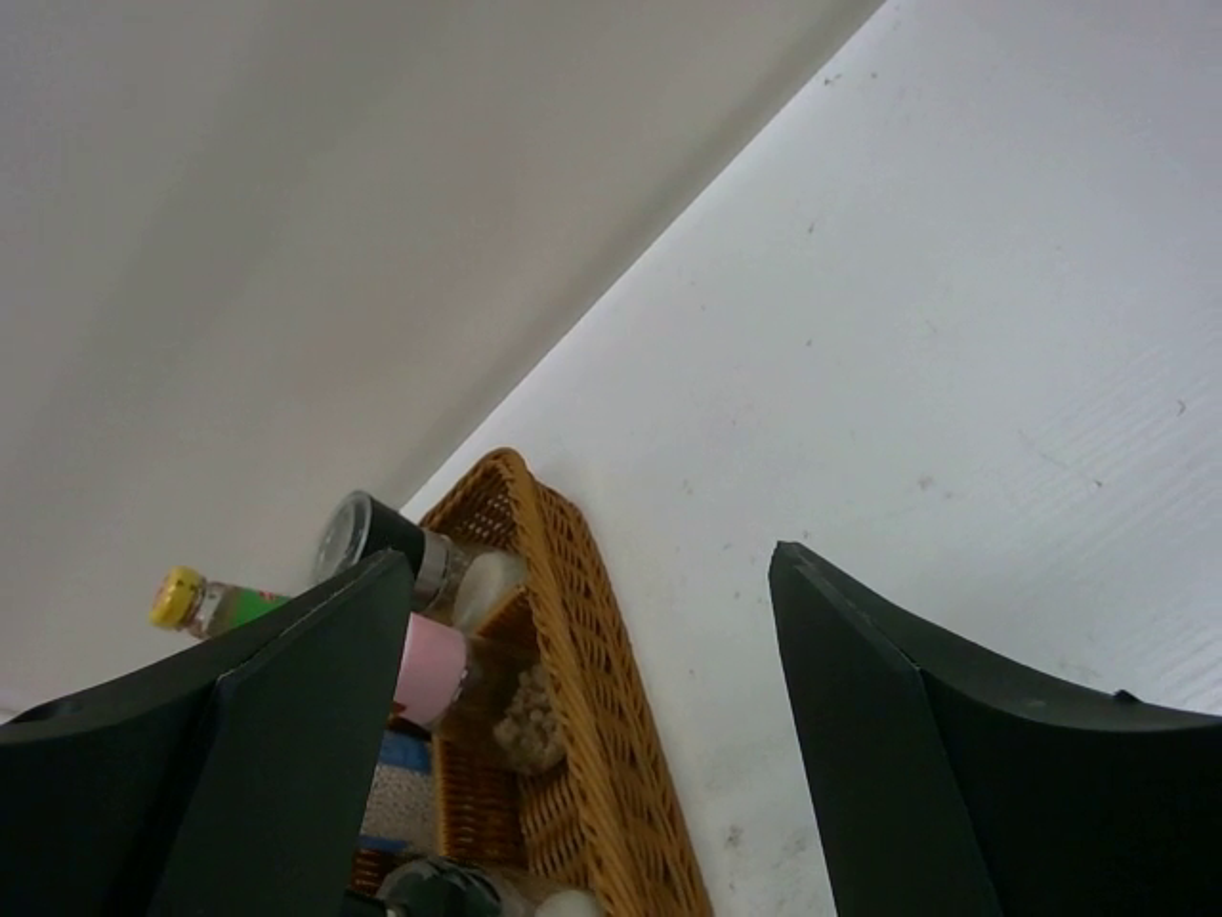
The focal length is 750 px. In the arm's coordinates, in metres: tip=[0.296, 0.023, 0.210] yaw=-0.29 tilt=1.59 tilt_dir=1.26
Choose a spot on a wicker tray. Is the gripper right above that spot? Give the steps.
Wicker tray: at (596, 822)
Spot straight below the gripper: (1014, 786)
Error right in the picture ≈ -0.134 m
Error up in the picture ≈ 0.005 m (measured in the arm's xy plane; from this camera angle, the point appears below the landing spot)
Picture right, in the arm's axes = (cos(yaw), sin(yaw)) = (cos(-0.29), sin(-0.29)) = (0.958, -0.286)
Picture up, in the arm's axes = (-sin(yaw), cos(yaw)) = (0.286, 0.958)
Move = error right * picture right + error up * picture up = -0.134 * (0.958, -0.286) + 0.005 * (0.286, 0.958) = (-0.127, 0.043) m
New position = tip + move = (0.296, 0.023) + (-0.127, 0.043) = (0.169, 0.066) m
Distance to move = sqrt((-0.127)^2 + 0.043^2) = 0.134 m
Lined up (within 0.02 m)? 0.134 >= 0.02, so no
